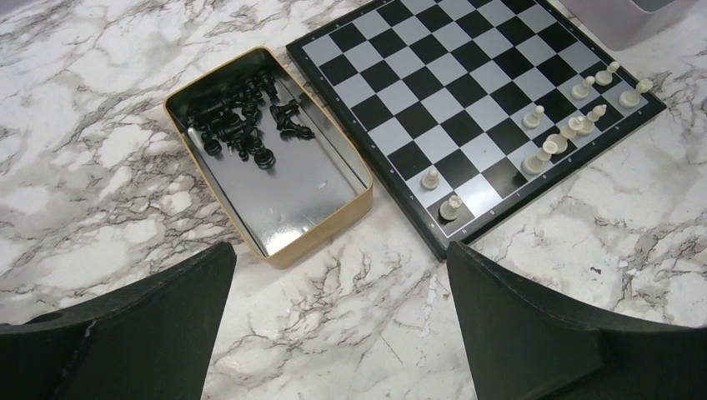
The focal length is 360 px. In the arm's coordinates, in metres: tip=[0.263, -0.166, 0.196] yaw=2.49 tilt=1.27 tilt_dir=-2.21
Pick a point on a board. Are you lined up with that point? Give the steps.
Board: at (430, 71)
Going straight down, the gripper lands at: (355, 305)
Offset right in the picture ≈ 0.081 m
Offset up in the picture ≈ 0.233 m
Picture right, in the arm's axes = (cos(yaw), sin(yaw)) = (cos(2.49), sin(2.49)) = (-0.795, 0.606)
Picture up, in the arm's axes = (-sin(yaw), cos(yaw)) = (-0.606, -0.795)
Move = offset right × picture right + offset up × picture up = 0.081 × (-0.795, 0.606) + 0.233 × (-0.606, -0.795) = (-0.206, -0.136) m
Target = tip + move = (0.263, -0.166) + (-0.206, -0.136) = (0.057, -0.302) m
Distance to move = √((-0.206)² + (-0.136)²) = 0.247 m
Lined up (within 0.02 m)? 0.247 ≥ 0.02, so no
